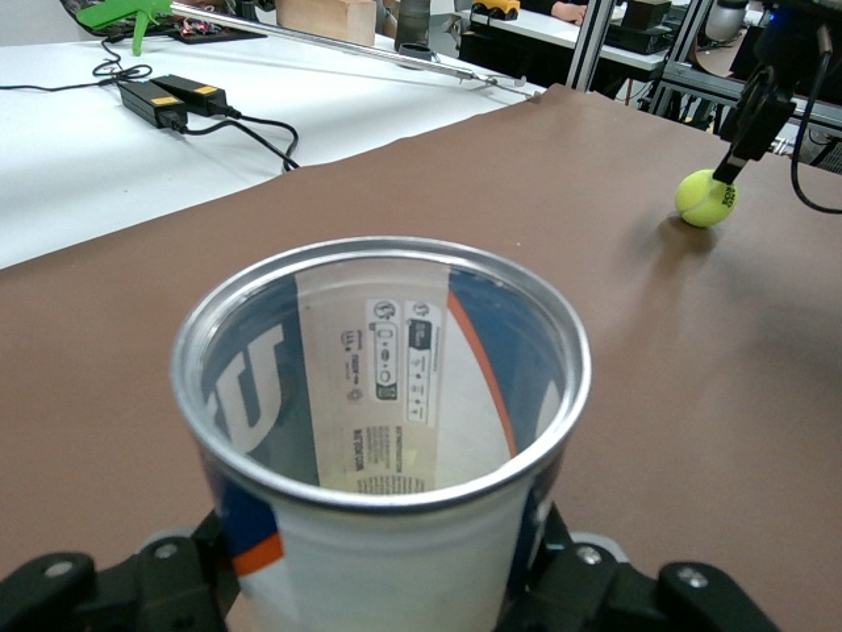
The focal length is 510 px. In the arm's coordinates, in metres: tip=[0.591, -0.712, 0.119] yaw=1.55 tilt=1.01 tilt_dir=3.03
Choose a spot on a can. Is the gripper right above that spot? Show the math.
Can: at (382, 391)
Spot straight below the gripper: below the picture
Offset right in the picture ≈ -0.008 m
Offset up in the picture ≈ 0.032 m
Picture right, in the arm's axes = (cos(yaw), sin(yaw)) = (cos(1.55), sin(1.55)) = (0.021, 1.000)
Picture up, in the arm's axes = (-sin(yaw), cos(yaw)) = (-1.000, 0.021)
Move = offset right × picture right + offset up × picture up = -0.008 × (0.021, 1.000) + 0.032 × (-1.000, 0.021) = (-0.032, -0.007) m
New position = tip + move = (0.591, -0.712) + (-0.032, -0.007) = (0.559, -0.719) m
Distance to move = √((-0.032)² + (-0.007)²) = 0.033 m
Lined up (within 0.02 m)? 0.033 ≥ 0.02, so no
